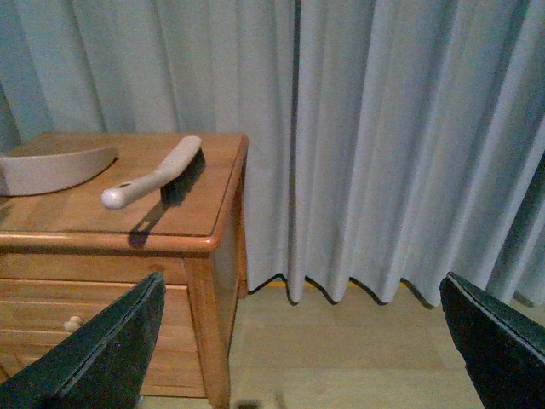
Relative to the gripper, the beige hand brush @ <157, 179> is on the left.
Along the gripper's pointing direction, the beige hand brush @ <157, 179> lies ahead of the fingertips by 333 mm.
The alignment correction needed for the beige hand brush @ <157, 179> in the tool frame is 161 mm to the left and 122 mm down.
